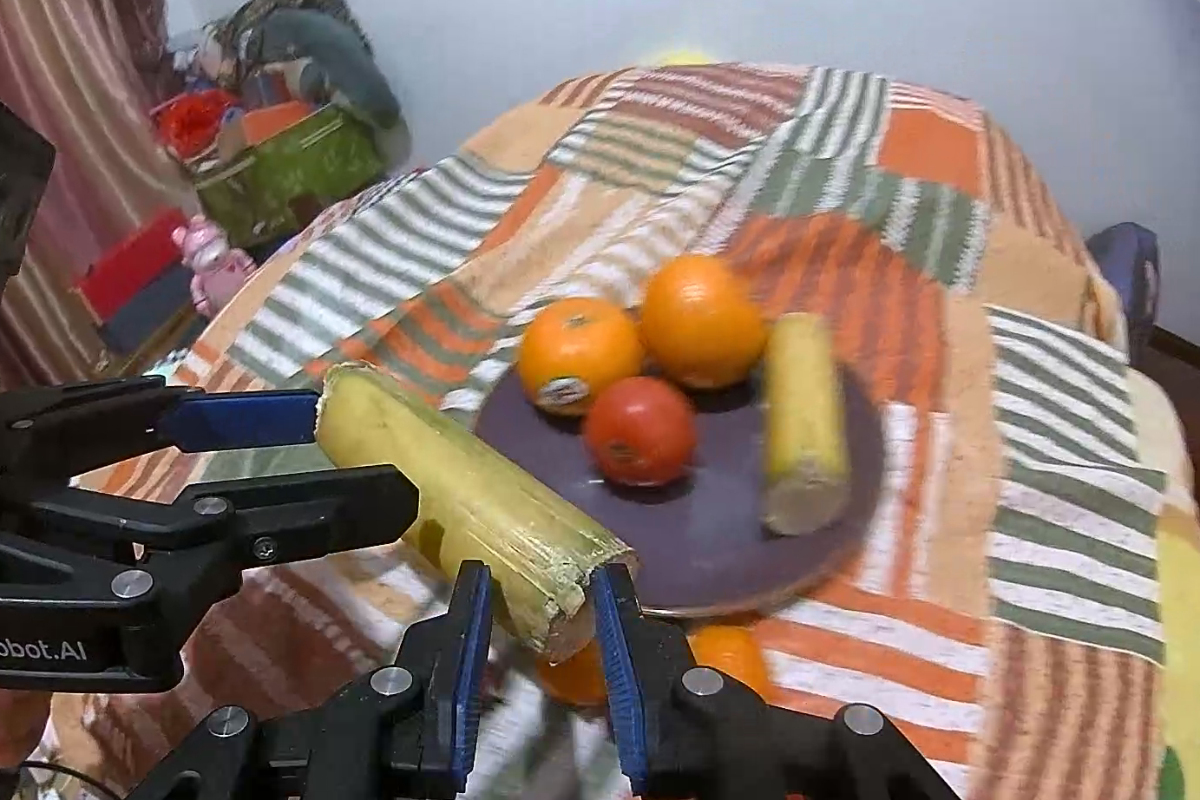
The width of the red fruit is 4.6 cm.
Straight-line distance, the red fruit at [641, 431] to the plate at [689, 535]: 4.6 cm.
